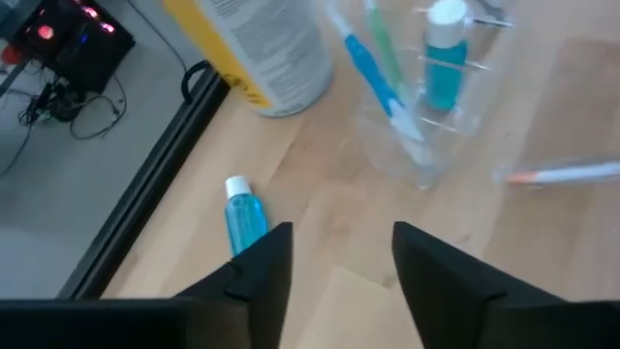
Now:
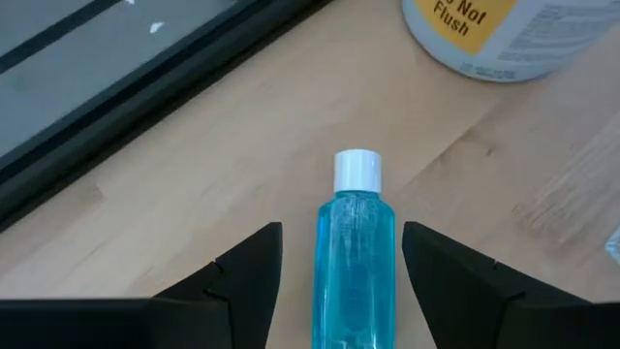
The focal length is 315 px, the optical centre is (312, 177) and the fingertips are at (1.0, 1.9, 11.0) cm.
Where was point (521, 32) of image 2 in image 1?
[274, 91]
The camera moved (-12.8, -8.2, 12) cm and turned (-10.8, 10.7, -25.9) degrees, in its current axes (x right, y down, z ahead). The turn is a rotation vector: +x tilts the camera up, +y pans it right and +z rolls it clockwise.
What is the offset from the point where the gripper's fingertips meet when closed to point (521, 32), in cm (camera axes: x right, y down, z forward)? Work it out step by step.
Same point in image 1: (274, 91)
Lens distortion: small
Corrected for the turn = (274, 91) rotated by (10.8, -10.7, 25.9) degrees = (270, -2)
Disparity in x = 270 − 521 = -251 px
Pixels from centre = 270 − 312 = -42 px
Depth = (focal length × move right − pixels from centre × move ahead) / disparity = (315 × (-12.8) − (-42) × 12) / (-251) = (-4032 − (-504)) / (-251) = -3528 / (-251) = 14.1 cm
Right of the camera ≈ 9.5 cm
Down from the camera ≈ -6.6 cm
Offset = (right, down, depth) − fingertips = (9.5, -6.6, 14.1) − (1.0, 1.9, 11.0) = (8.5, -8.5, 3.1) cm
Between the fingers? no
